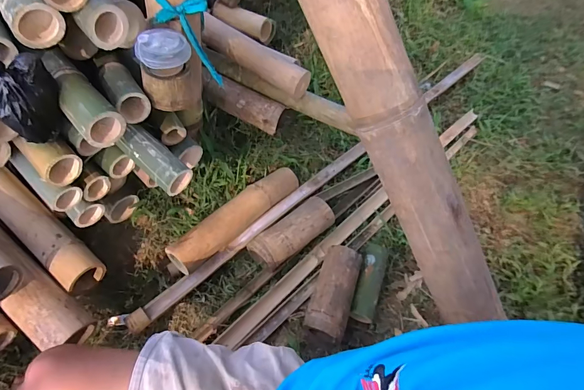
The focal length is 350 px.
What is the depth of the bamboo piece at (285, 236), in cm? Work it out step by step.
Edges: (255, 260), (329, 206)
Actual span ≈ 22.0 cm
Apparent span = √((329 − 255)² + (260 − 206)²) = 92 px
Depth = focal length × actual span ÷ apparent span = 350 × 22.0 ÷ 92 = 83.7 cm
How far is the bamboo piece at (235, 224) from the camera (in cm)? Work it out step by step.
Edges: (173, 264), (294, 173)
Actual span ≈ 36.9 cm
Apparent span = √((294 − 173)² + (264 − 173)²) = 151 px
Depth = focal length × actual span ÷ apparent span = 350 × 36.9 ÷ 151 = 85.5 cm
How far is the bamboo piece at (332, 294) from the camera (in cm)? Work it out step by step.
Edges: (345, 246), (320, 342)
Actual span ≈ 21.6 cm
Apparent span = √((345 − 320)² + (342 − 246)²) = 99 px
Depth = focal length × actual span ÷ apparent span = 350 × 21.6 ÷ 99 = 76.4 cm
